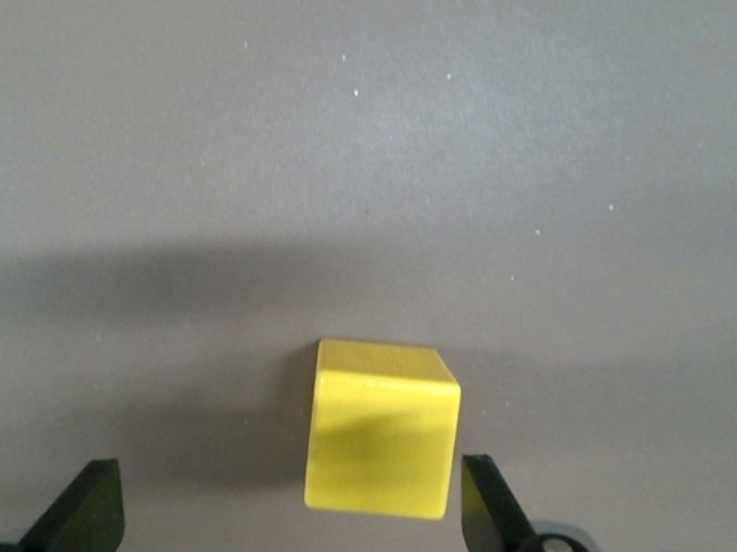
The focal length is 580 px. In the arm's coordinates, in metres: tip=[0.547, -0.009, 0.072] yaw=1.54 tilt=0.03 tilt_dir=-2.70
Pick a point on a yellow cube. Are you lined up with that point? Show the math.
Yellow cube: pixel (384, 422)
Spot straight below the gripper: (305, 390)
Offset right in the picture ≈ 0.029 m
Offset up in the picture ≈ 0.003 m
Picture right, in the arm's axes = (cos(yaw), sin(yaw)) = (cos(1.54), sin(1.54)) = (0.031, 1.000)
Picture up, in the arm's axes = (-sin(yaw), cos(yaw)) = (-1.000, 0.031)
Move = offset right × picture right + offset up × picture up = 0.029 × (0.031, 1.000) + 0.003 × (-1.000, 0.031) = (-0.002, 0.029) m
Target = tip + move = (0.547, -0.009) + (-0.002, 0.029) = (0.545, 0.020) m
Distance to move = √((-0.002)² + 0.029²) = 0.029 m
Lined up (within 0.02 m)? 0.029 ≥ 0.02, so no
